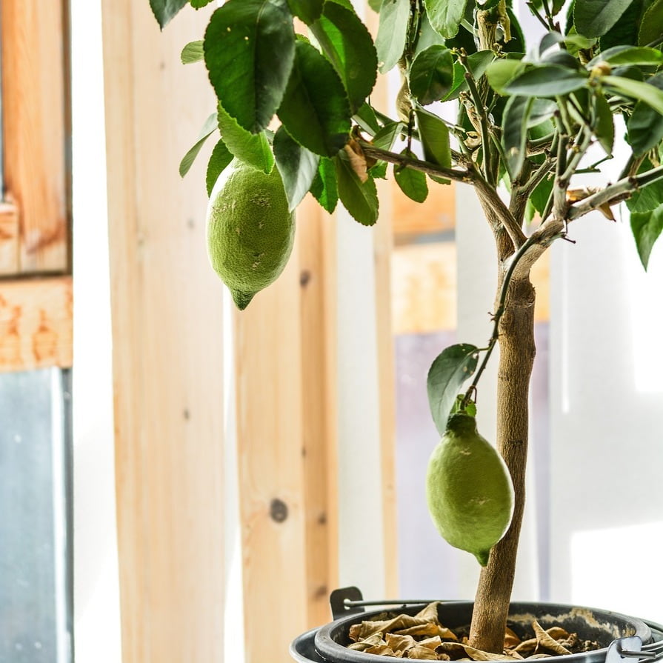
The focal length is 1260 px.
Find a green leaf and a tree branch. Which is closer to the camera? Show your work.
Green leaf: at (315, 104), depth ≈ 70.6 cm
Tree branch: at (417, 164), depth ≈ 78.1 cm
Compare the depths: 70.6 < 78.1
Closer: green leaf
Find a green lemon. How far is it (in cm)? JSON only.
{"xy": [469, 488], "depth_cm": 75.4}
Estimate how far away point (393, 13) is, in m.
0.866
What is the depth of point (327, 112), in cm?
70.3
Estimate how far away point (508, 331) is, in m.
0.872
